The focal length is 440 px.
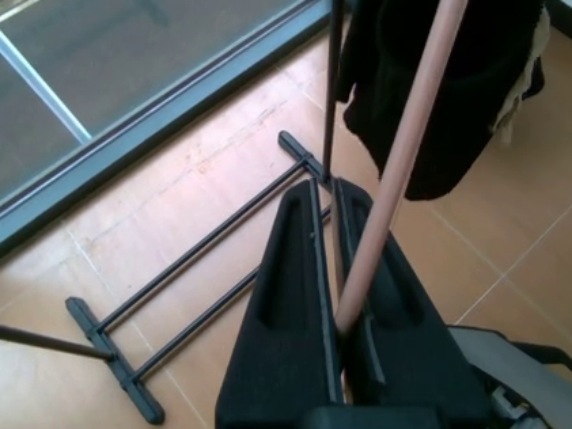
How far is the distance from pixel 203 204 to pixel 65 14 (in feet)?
1.882

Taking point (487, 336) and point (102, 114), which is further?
point (102, 114)

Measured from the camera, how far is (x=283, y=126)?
1.372 meters

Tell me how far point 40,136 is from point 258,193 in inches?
24.18

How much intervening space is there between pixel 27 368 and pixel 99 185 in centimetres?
52.7

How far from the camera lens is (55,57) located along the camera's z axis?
1085 millimetres

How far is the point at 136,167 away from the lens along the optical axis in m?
1.339

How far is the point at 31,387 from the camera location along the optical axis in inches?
43.56

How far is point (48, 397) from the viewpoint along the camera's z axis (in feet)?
3.597

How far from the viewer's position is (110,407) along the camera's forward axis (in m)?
1.079

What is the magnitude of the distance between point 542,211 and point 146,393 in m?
1.154

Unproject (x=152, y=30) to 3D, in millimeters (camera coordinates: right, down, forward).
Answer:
(-369, -509, 1215)

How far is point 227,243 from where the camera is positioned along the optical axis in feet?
4.023

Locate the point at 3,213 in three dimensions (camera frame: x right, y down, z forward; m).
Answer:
(-0.799, -0.003, 1.247)

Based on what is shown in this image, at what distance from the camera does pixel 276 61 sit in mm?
1475

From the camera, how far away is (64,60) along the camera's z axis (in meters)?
1.108

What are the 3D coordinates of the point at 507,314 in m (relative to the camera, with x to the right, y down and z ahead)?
(0.562, 0.253, 1.119)

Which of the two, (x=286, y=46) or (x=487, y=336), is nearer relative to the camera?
(x=487, y=336)

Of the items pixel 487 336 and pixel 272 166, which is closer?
pixel 487 336

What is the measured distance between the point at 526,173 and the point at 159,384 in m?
1.157

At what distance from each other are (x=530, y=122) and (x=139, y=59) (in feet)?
3.853
